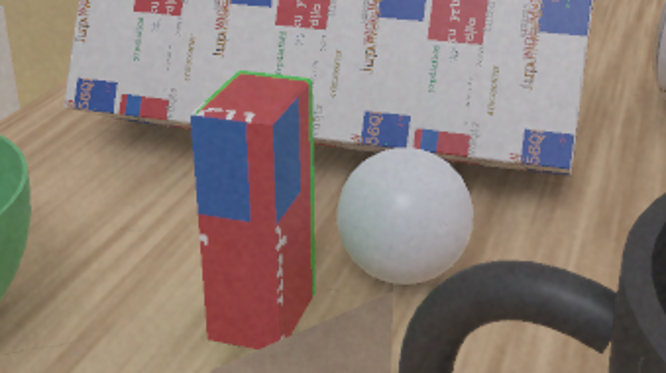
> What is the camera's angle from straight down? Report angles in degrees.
62°
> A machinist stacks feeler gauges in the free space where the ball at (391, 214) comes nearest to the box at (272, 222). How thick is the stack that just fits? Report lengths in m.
0.009 m
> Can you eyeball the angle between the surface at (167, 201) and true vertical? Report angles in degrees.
90°
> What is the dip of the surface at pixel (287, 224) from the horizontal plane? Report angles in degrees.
90°
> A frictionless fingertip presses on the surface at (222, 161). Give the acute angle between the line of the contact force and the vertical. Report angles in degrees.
90°
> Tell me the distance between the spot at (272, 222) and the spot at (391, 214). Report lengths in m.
0.040 m
